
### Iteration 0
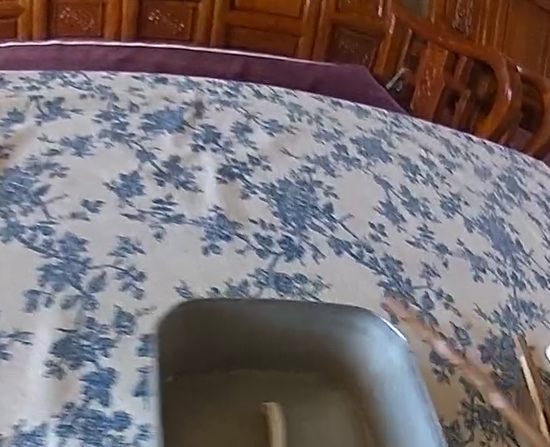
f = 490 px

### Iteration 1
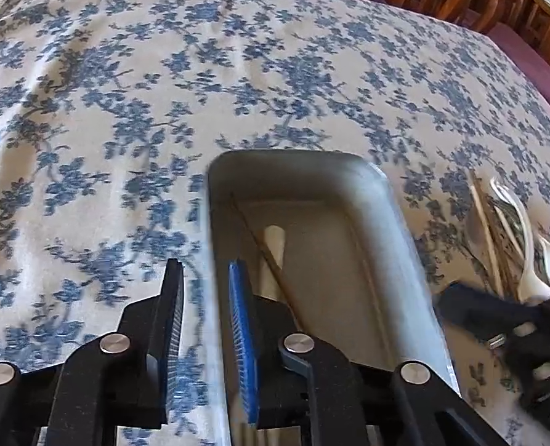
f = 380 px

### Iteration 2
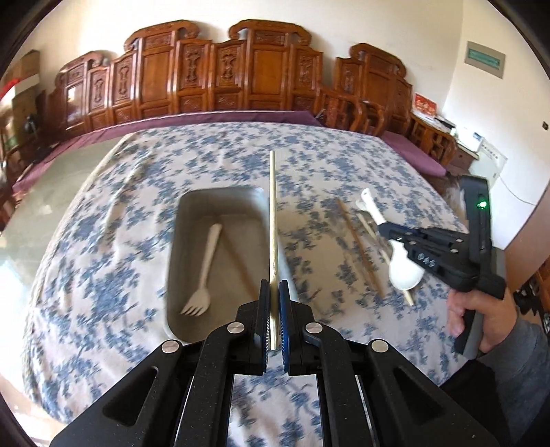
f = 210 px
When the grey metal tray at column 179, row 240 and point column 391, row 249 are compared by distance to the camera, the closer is the grey metal tray at column 179, row 240.
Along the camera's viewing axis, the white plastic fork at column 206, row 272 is 25.2 centimeters out.
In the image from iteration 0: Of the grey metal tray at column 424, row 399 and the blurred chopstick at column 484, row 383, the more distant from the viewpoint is the blurred chopstick.
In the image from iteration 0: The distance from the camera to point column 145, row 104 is 52.2 centimeters.
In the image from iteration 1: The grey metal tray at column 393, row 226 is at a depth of 23.9 centimeters.
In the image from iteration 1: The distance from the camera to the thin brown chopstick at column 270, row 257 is 25.3 centimeters.
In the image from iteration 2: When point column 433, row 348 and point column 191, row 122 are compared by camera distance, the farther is point column 191, row 122.
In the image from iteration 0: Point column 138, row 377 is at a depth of 23.7 centimeters.
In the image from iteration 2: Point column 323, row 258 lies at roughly 29.6 centimeters from the camera.
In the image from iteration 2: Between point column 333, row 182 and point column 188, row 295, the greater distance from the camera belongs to point column 333, row 182.
